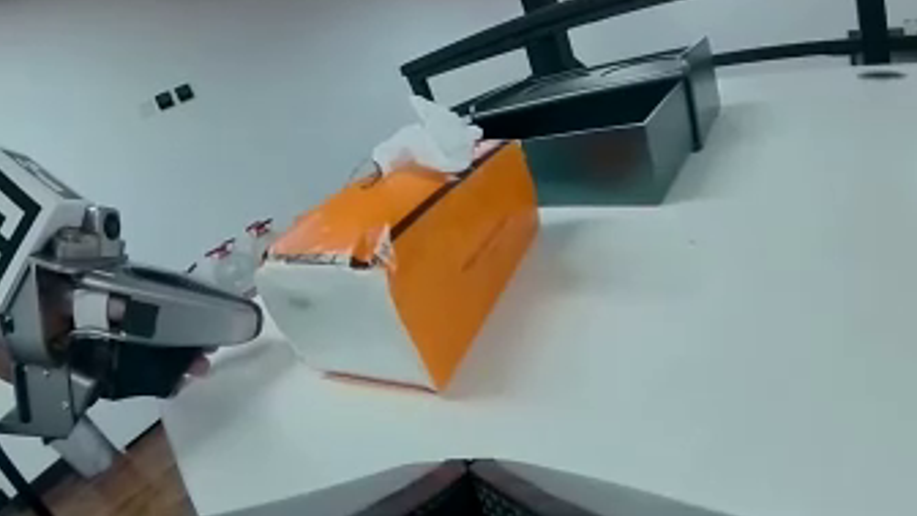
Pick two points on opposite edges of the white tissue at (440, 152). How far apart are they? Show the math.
Physical size ≈ 4.0 cm
Edges: (398, 131), (467, 166)
Size in pixels = √((467 − 398)² + (166 − 131)²) = 77 px
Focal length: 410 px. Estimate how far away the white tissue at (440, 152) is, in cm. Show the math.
Distance from the camera = focal length × physical size / size in pixels = 410 × 4.0 / 77 = 21.3 cm
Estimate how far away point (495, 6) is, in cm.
367.0
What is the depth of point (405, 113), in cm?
308.9
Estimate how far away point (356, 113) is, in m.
2.812
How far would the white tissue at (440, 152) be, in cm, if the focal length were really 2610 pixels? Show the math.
Distance from the camera = focal length × physical size / size in pixels = 2610 × 4.0 / 77 = 135.6 cm
